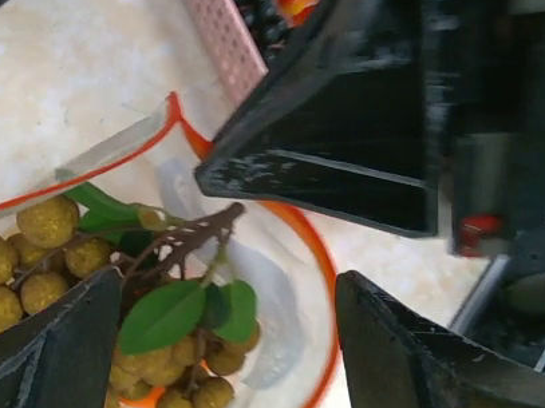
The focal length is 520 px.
> Tell me the distance from the viewpoint to the point at (489, 249). In cm, please. A rough figure will do.
14
> What is the depth value of the point at (407, 245)? In cm, please. A rough figure will do.
49
> Give me the depth of the point at (18, 40). In cm, please. A rough figure will do.
42
> Which of the point at (494, 329) or the point at (295, 139) is the shorter distance from the camera?
point at (295, 139)
